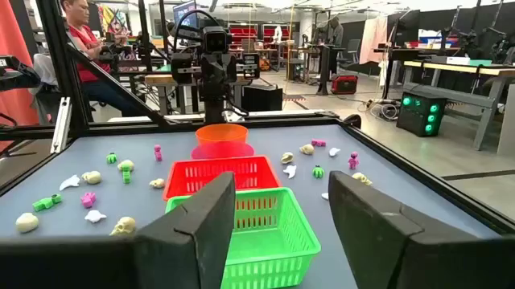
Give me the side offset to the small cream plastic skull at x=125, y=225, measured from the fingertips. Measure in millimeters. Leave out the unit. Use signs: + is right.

-179

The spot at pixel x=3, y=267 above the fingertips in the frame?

no

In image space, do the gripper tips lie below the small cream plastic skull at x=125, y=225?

no

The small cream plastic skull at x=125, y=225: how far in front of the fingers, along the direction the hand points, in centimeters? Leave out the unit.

18.1

